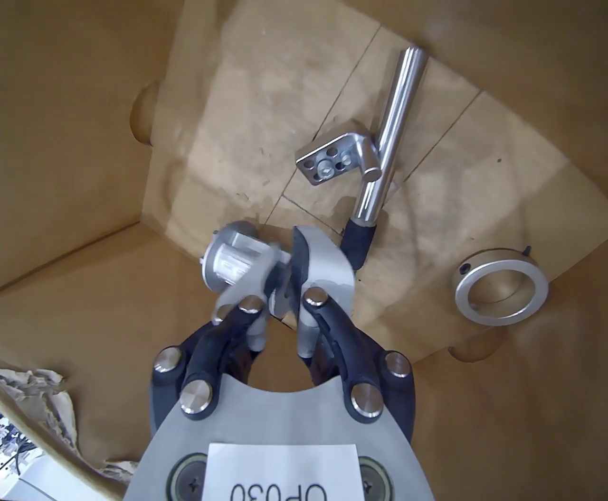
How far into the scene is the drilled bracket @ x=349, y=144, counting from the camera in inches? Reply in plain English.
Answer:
It's roughly 5 inches from the lens.
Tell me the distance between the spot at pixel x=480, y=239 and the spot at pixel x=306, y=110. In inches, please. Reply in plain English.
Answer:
The distance is about 5 inches.
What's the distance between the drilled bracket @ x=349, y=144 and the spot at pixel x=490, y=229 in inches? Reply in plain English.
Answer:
It comes to 4 inches.
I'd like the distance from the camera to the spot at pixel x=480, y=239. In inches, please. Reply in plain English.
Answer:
Somewhere near 5 inches.
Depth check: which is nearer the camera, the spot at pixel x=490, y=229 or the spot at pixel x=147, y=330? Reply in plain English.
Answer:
The nearer one is the spot at pixel x=490, y=229.
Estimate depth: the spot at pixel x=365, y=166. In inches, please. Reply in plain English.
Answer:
Somewhere near 4 inches.
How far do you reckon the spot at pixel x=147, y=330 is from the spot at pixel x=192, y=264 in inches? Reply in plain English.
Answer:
Close to 3 inches.
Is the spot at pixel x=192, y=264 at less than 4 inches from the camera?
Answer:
no
